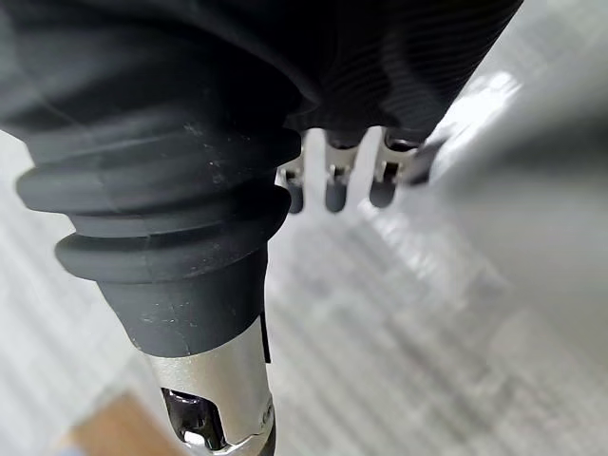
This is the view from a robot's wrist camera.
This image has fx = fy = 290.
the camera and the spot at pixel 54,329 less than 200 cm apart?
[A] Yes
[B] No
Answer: A
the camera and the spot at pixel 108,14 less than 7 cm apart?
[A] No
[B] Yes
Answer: B
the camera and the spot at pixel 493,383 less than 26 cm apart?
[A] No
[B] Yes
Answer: A
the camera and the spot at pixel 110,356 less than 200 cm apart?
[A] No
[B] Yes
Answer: B
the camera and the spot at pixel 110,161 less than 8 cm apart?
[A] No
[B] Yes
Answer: B
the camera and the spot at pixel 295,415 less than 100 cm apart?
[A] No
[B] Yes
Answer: B
